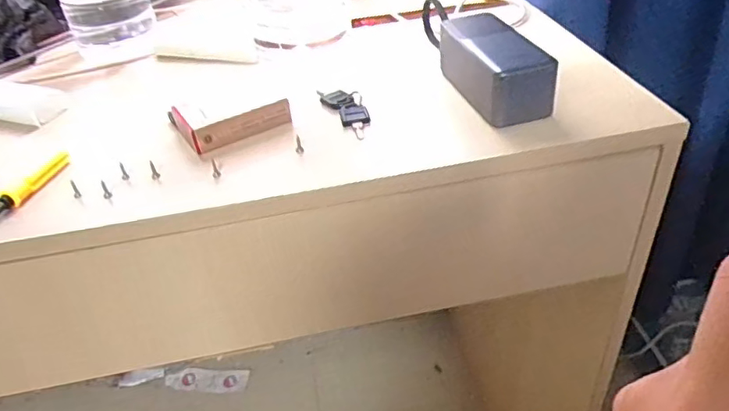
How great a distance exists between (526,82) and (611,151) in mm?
87

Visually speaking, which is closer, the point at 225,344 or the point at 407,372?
the point at 225,344

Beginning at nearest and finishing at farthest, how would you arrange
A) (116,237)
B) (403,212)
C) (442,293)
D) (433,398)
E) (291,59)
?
(116,237) → (403,212) → (442,293) → (291,59) → (433,398)

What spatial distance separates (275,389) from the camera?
3.930 ft

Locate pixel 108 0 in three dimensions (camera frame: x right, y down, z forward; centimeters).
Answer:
(-27.9, -22.3, 61.7)

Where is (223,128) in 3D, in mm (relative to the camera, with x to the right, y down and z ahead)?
(-119, -65, 480)

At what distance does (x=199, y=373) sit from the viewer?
48.39 inches

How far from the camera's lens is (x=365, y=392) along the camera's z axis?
114.6 cm

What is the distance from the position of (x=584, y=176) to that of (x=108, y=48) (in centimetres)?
55.4

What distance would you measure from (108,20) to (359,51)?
29.0 centimetres

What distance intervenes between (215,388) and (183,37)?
0.81m

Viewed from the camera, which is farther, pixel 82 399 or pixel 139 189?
pixel 82 399

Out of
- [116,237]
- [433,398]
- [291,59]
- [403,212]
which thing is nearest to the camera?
[116,237]

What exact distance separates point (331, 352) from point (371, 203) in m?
0.84

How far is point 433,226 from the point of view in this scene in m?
0.48

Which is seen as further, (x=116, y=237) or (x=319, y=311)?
(x=319, y=311)

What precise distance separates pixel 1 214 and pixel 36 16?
36.6cm

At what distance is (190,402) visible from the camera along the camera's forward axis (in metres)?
1.20

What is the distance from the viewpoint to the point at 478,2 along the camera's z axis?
0.68 m

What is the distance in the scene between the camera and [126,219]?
410 mm

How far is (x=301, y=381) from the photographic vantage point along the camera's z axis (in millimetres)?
1193

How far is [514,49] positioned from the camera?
467 millimetres

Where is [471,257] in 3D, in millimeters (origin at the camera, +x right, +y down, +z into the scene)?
(93, 46, 497)
